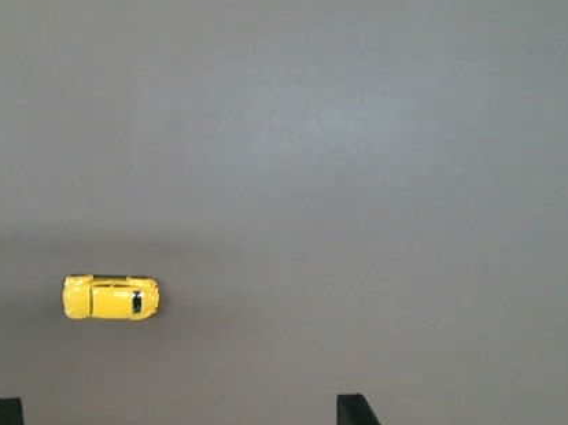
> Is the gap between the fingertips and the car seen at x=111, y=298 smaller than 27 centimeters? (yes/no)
No
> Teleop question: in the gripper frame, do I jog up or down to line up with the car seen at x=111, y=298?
Down
